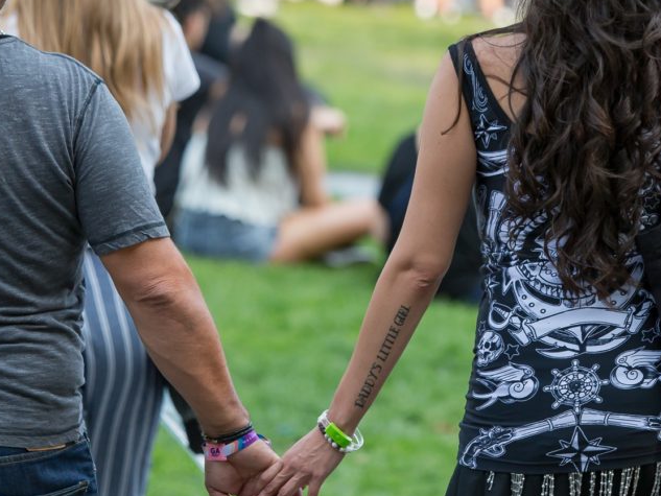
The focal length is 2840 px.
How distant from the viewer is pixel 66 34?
6.71 meters

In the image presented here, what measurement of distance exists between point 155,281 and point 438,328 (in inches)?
298

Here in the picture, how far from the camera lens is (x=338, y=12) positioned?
28753 millimetres

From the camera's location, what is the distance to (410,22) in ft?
92.2

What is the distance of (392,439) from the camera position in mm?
10163

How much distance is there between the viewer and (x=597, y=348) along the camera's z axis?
5.14 metres

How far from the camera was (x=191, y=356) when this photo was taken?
5075 mm

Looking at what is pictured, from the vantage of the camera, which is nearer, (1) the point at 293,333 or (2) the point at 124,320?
(2) the point at 124,320

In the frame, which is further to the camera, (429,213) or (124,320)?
(124,320)

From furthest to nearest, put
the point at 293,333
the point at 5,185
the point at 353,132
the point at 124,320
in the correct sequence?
the point at 353,132, the point at 293,333, the point at 124,320, the point at 5,185

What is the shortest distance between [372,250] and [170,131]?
8.56 m

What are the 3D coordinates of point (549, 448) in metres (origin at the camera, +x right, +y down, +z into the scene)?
(0.40, 0.36, 5.14)

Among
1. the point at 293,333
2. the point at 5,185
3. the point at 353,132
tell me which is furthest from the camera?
the point at 353,132

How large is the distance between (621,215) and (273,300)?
807 cm

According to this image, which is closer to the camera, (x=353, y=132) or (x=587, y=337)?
(x=587, y=337)

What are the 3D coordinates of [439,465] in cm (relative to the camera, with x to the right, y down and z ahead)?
(37, 75, 978)

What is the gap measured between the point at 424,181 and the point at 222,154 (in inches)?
346

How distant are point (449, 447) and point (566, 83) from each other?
5.11 m

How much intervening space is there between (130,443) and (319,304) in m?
6.34

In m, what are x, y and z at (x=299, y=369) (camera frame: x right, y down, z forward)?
(-0.12, 0.48, 11.32)

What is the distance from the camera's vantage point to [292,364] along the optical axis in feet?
37.4

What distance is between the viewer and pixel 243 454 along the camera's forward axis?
5669mm

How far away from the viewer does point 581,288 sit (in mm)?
5106
